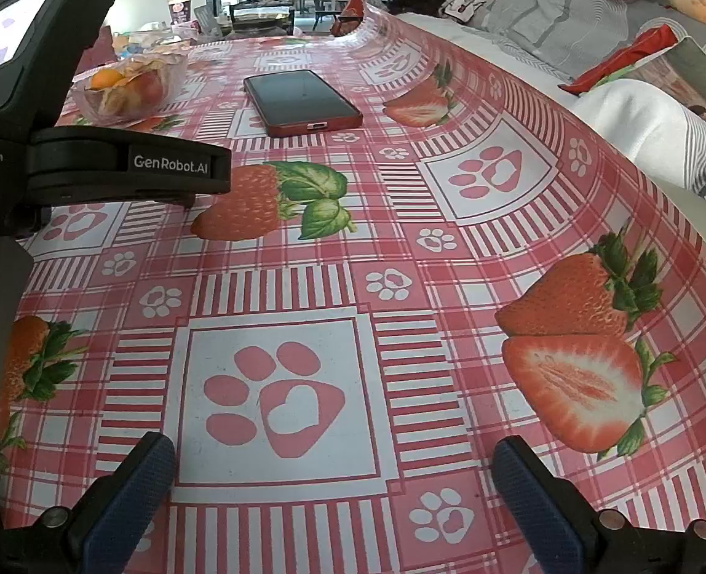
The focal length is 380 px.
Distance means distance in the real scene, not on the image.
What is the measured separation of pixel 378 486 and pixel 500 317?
8.5 cm

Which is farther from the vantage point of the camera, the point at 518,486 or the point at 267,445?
the point at 267,445

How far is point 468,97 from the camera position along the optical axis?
24.9 centimetres

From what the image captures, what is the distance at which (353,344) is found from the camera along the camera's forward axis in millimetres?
138

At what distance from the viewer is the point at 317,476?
4.04 inches

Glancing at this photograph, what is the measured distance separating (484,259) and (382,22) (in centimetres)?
46.2

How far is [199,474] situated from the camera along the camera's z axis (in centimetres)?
10.0

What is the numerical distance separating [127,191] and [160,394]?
2.88 inches

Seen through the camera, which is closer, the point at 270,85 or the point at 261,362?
the point at 261,362

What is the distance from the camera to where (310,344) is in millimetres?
137

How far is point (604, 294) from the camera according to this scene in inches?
5.18

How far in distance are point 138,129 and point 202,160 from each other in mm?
223

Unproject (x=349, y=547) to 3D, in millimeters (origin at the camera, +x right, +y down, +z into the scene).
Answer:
(0, 72, 87)

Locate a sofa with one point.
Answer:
(666, 111)

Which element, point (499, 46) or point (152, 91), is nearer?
point (152, 91)

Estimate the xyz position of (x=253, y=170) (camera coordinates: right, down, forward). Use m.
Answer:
(-0.061, -0.074, 0.223)

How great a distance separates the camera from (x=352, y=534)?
90mm

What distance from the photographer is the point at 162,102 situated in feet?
1.006
